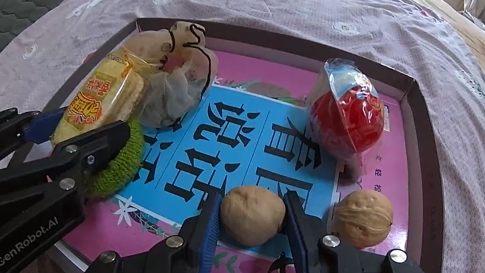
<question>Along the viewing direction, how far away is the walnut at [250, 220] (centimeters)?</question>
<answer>9.8</answer>
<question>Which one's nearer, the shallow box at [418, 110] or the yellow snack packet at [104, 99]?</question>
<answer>yellow snack packet</answer>
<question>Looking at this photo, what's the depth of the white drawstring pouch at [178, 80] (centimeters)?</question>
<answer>15.1</answer>
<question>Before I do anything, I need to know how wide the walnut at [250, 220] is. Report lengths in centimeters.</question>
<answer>3.1</answer>
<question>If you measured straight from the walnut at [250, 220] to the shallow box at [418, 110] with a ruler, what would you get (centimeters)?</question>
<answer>16.7</answer>
